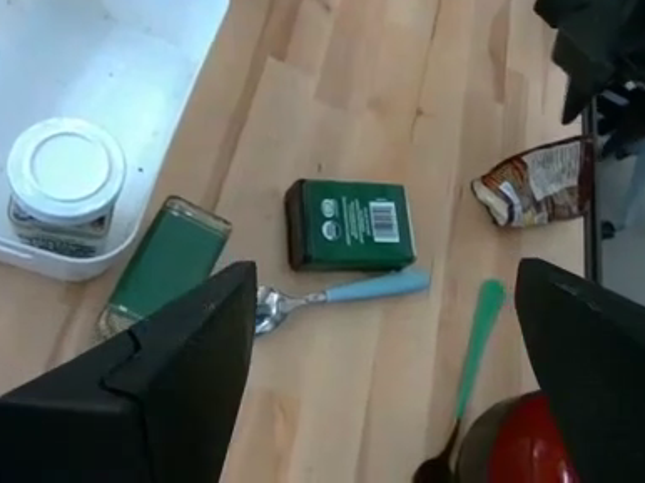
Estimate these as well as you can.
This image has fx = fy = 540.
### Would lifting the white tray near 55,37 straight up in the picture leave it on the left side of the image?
yes

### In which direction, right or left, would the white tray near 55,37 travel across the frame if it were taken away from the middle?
left

